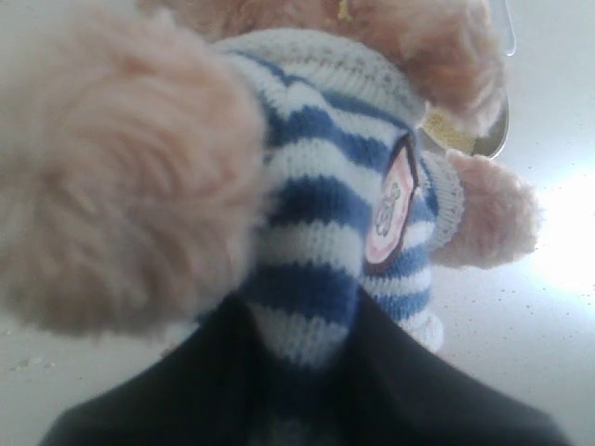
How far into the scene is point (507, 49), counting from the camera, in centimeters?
approx. 54.4 centimeters
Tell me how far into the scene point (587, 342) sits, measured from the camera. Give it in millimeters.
approx. 477 millimeters
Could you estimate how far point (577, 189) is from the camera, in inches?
approx. 21.9 inches
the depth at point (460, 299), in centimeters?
approx. 38.6 centimeters
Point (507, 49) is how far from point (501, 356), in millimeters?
approx. 352 millimeters
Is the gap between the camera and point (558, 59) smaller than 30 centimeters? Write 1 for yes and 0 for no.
0
